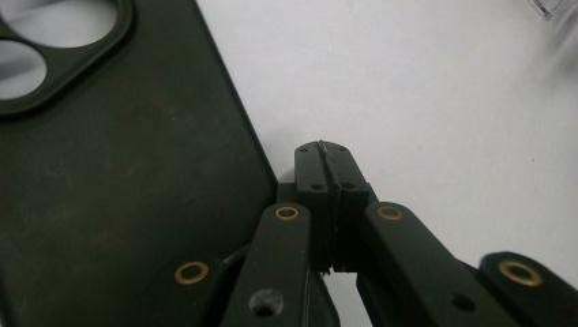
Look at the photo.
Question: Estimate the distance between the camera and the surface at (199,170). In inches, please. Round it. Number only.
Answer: 3

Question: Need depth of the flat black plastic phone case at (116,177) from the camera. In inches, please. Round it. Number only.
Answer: 3

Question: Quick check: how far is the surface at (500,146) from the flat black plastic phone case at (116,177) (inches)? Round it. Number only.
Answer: 7

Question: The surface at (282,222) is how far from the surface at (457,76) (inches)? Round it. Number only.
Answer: 6

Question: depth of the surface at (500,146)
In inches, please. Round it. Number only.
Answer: 6

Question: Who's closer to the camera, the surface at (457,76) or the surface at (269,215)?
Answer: surface at (269,215)

